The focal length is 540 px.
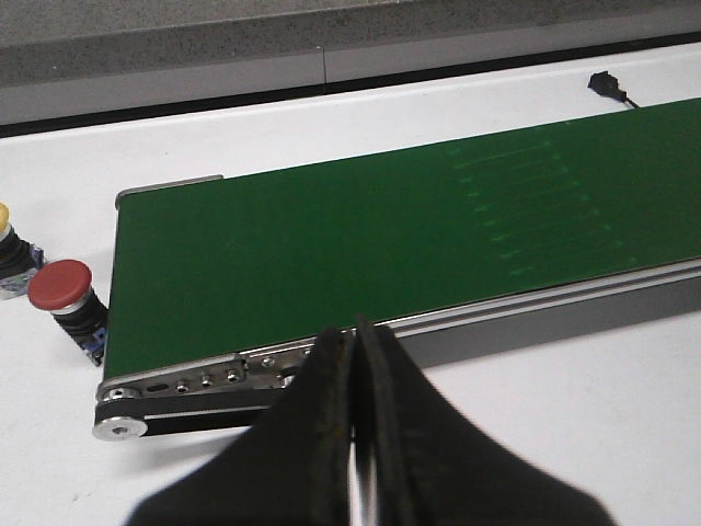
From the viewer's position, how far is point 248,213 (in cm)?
38.3

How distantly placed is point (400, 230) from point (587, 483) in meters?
0.19

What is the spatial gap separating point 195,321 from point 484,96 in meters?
0.40

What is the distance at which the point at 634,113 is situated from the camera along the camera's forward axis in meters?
0.44

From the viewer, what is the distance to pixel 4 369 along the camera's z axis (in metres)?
0.39

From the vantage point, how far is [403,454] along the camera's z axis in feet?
0.23

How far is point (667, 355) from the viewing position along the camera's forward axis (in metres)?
0.38

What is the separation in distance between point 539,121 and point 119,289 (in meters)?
0.42

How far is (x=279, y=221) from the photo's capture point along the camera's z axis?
37.7 centimetres

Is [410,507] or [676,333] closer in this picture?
[410,507]

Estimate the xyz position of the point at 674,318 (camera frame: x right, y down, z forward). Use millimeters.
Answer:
(235, 58, 395)

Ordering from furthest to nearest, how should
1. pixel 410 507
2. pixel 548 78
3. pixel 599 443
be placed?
1. pixel 548 78
2. pixel 599 443
3. pixel 410 507

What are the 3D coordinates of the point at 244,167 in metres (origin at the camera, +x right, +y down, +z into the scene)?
(-0.102, -0.069, 0.515)

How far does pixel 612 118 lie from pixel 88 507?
1.516 ft

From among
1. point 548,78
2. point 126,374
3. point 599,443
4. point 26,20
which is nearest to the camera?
point 126,374

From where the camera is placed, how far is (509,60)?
610 millimetres

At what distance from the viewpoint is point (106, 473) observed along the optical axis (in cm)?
33.8

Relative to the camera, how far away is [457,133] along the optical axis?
0.54 metres

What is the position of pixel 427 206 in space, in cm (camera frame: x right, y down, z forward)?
(5.4, -2.3, 38.0)

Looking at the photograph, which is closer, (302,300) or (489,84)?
(302,300)

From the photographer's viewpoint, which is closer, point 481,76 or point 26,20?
point 26,20

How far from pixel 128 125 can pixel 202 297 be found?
0.30 meters

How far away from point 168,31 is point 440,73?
0.943 ft
